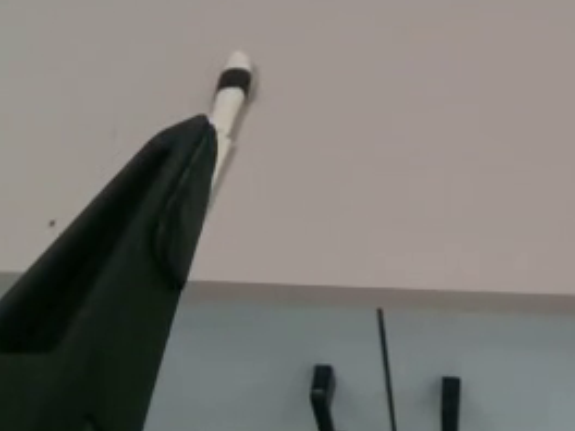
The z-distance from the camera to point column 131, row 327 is 9cm.
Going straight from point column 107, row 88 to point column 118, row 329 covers 47cm.
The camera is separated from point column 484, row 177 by 41cm.
